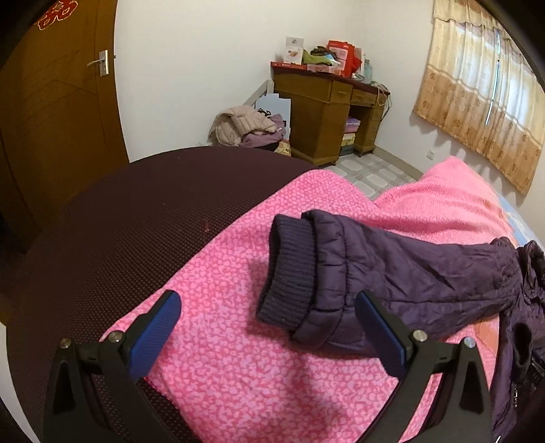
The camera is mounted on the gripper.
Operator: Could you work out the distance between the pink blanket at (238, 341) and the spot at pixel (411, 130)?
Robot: Around 208.6 cm.
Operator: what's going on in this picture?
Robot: a robot gripper is reaching over a bed with pink patterned bedding and a dark purple garment lying on it, in a room with a desk, a door and a curtained window.
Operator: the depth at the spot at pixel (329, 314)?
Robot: Around 11.0 cm.
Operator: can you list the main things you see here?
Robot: bed, pink bedding, dark garment, gripper fingers, desk, door, curtains
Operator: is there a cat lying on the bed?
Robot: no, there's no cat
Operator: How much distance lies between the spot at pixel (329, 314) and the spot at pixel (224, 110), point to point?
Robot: Around 135.0 cm.
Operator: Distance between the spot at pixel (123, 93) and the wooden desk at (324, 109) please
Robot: Around 112.1 cm.
